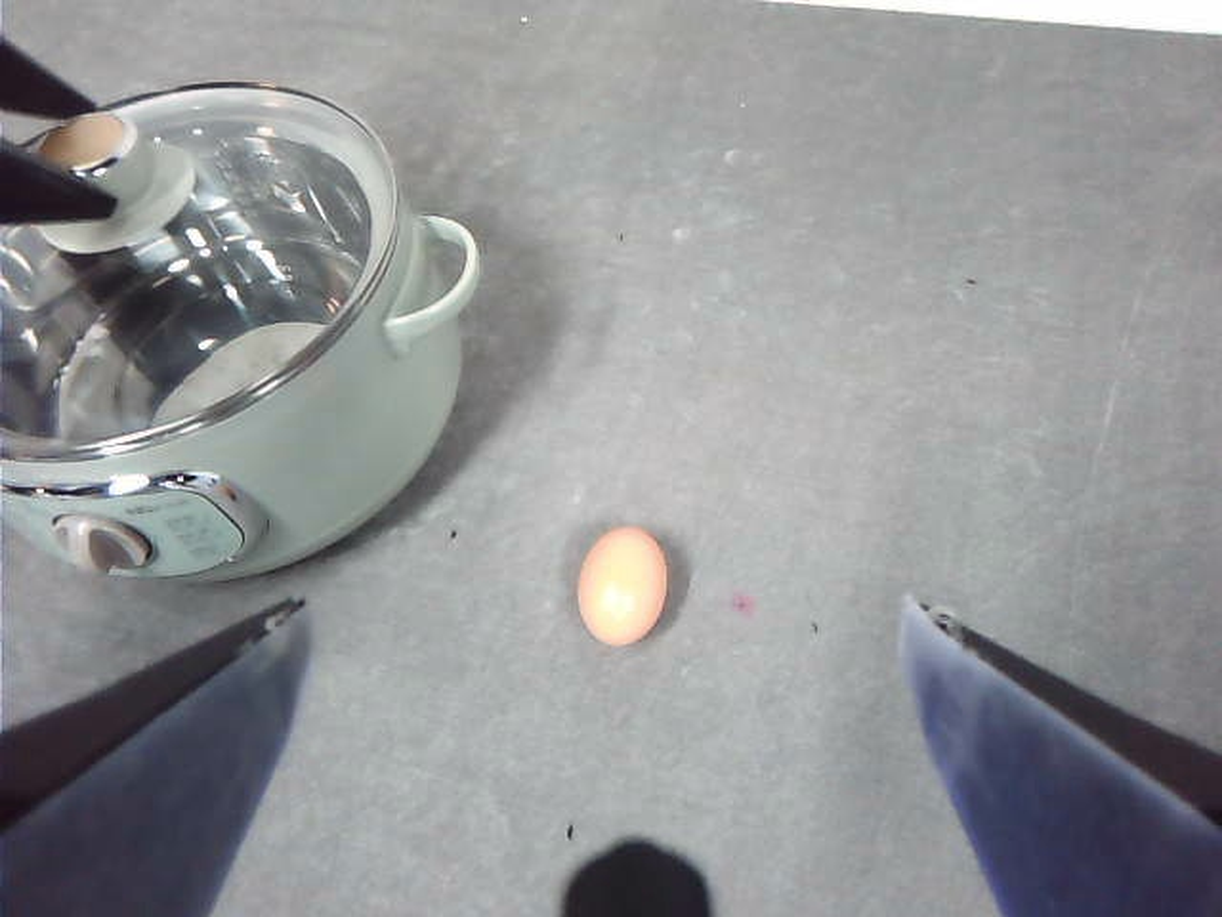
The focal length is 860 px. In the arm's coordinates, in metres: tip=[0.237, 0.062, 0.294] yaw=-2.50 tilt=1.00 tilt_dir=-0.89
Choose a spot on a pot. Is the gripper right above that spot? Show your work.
Pot: pixel (327, 440)
Spot straight below the gripper: (659, 909)
Offset right in the picture ~ -0.145 m
Offset up in the picture ~ 0.175 m
Picture right, in the arm's axes = (cos(yaw), sin(yaw)) = (cos(-2.50), sin(-2.50)) = (-0.801, -0.598)
Picture up, in the arm's axes = (-sin(yaw), cos(yaw)) = (0.598, -0.801)
Move = offset right * picture right + offset up * picture up = -0.145 * (-0.801, -0.598) + 0.175 * (0.598, -0.801) = (0.221, -0.053) m
New position = tip + move = (0.237, 0.062) + (0.221, -0.053) = (0.458, 0.009) m
Length of the move = sqrt(0.221**2 + (-0.053)**2) = 0.227 m
Lined up (within 0.02 m)? 0.227 >= 0.02, so no
